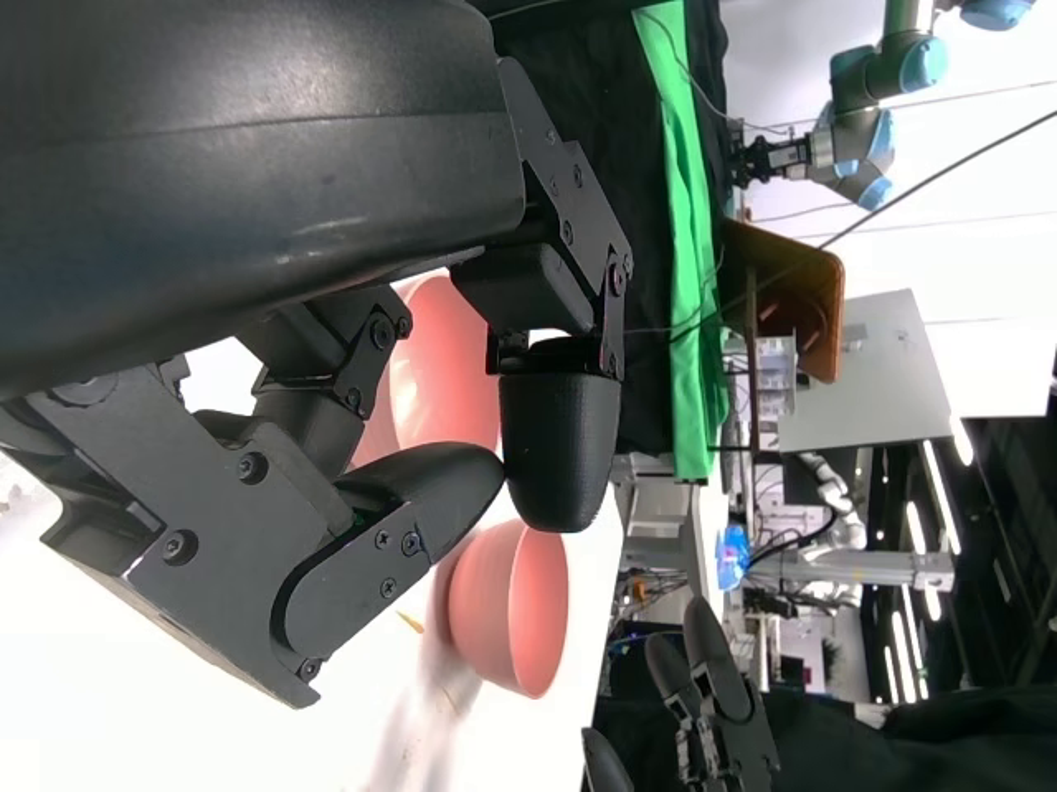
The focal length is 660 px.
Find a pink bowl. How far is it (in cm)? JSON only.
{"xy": [489, 584], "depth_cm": 42.1}
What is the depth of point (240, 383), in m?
0.275
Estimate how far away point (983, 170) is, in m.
1.897
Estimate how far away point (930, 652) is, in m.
3.650
